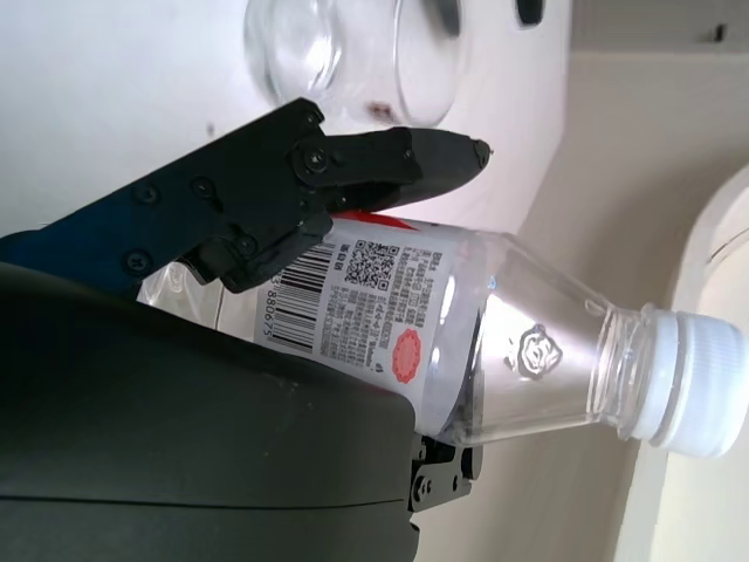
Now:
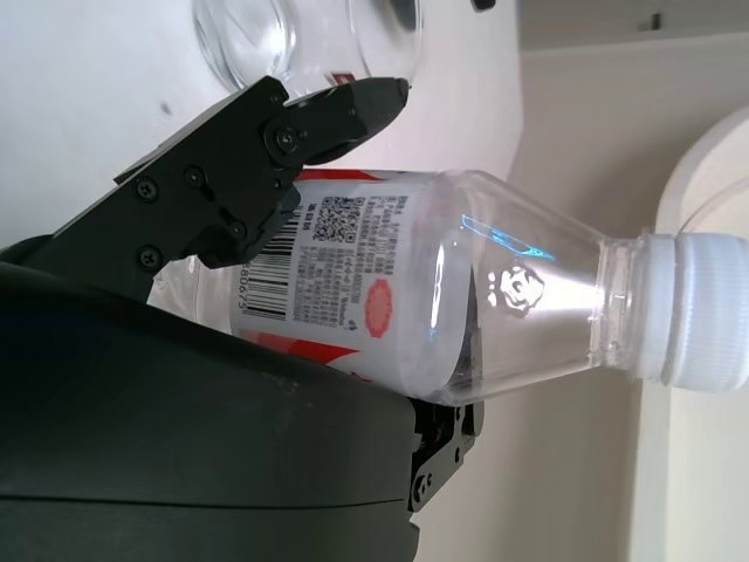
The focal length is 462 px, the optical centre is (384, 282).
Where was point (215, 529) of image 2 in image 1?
on the gripper
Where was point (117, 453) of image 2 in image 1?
on the gripper
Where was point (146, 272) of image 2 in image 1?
on the gripper
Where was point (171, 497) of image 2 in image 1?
on the gripper
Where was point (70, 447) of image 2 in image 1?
on the gripper
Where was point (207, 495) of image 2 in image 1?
on the gripper
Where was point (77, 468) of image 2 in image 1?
on the gripper
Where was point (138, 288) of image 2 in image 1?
on the gripper
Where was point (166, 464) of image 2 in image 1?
on the gripper
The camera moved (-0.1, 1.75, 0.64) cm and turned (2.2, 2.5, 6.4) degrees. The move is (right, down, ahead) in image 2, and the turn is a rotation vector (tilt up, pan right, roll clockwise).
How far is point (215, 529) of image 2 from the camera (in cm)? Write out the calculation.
Match in image 1: it moves with the camera, so can't triangulate
Depth by eye ≈ 5.8 cm
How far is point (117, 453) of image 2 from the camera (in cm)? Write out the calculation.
Match in image 1: it moves with the camera, so can't triangulate
Depth by eye ≈ 4.9 cm
